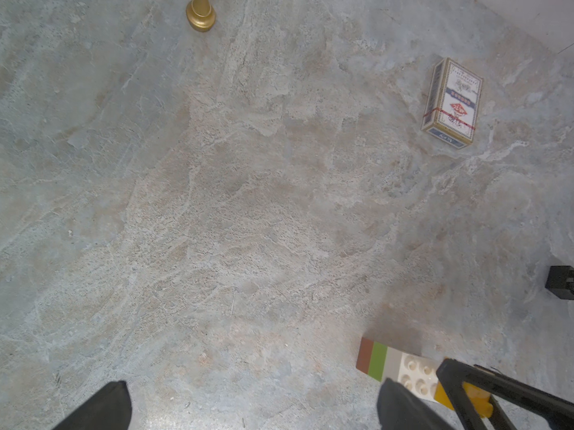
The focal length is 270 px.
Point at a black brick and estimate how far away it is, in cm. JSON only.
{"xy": [566, 283], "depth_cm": 33.3}
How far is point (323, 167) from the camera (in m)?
0.289
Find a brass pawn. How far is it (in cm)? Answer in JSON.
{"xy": [200, 11], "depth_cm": 26.0}
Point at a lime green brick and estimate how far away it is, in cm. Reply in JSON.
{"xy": [379, 359], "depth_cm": 25.0}
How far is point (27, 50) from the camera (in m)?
0.234
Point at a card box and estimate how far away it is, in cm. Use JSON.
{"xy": [450, 102], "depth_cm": 31.5}
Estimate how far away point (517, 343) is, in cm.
32.8
